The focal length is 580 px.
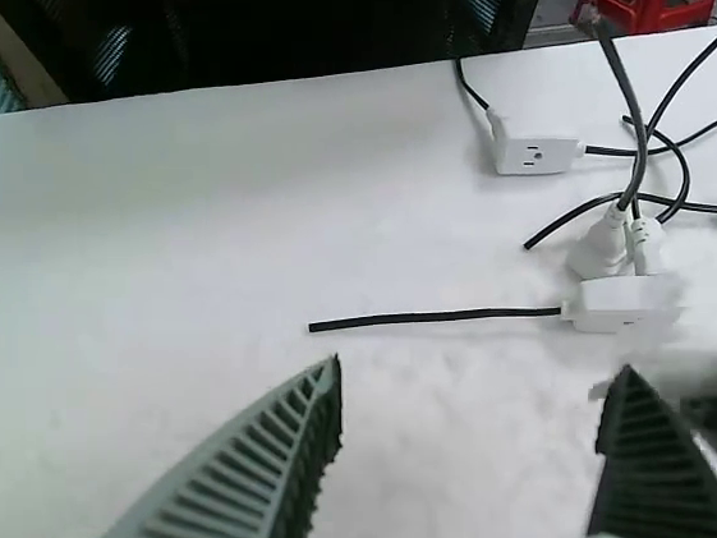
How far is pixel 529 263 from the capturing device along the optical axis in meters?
0.294

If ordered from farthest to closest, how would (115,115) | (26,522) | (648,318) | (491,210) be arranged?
1. (115,115)
2. (491,210)
3. (648,318)
4. (26,522)

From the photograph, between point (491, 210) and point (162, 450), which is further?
point (491, 210)

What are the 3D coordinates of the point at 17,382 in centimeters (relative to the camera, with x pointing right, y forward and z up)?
(-15.5, 26.7, -5.2)

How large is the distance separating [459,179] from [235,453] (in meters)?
0.255

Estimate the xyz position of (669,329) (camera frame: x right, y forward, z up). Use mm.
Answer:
(145, 272, -28)

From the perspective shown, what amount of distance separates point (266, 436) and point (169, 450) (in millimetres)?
165

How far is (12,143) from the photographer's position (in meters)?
0.353

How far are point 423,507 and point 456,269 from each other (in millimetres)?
115

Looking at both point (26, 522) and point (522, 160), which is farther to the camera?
point (522, 160)

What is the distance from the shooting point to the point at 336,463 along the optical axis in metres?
0.242

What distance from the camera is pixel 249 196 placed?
325 mm

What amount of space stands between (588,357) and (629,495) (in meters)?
0.189

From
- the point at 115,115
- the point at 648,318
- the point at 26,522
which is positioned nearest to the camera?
the point at 26,522

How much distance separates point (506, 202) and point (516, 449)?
134mm

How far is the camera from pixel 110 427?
254mm

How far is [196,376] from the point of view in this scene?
26.5 cm

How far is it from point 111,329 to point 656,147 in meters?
0.315

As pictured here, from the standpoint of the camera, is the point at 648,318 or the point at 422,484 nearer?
the point at 422,484

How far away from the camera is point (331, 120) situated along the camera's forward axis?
358 millimetres

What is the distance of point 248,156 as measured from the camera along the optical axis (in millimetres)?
342

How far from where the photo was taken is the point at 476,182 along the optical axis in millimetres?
325

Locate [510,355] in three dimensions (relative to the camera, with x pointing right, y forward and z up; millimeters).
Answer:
(70, 267, -40)
